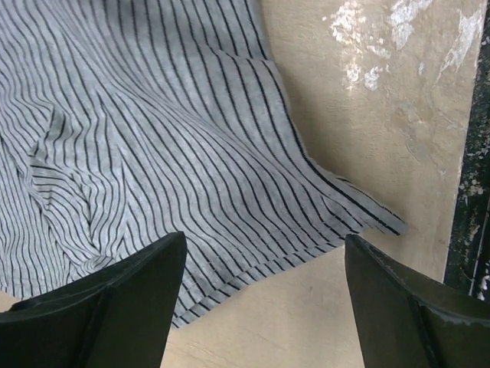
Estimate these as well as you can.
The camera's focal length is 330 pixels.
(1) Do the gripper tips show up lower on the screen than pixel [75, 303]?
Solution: no
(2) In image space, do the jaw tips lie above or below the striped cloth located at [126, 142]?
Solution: below
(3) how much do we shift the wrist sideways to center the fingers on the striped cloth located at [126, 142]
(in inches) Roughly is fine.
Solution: left 3 in
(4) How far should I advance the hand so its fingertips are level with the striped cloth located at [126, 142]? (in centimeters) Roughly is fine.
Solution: ~6 cm
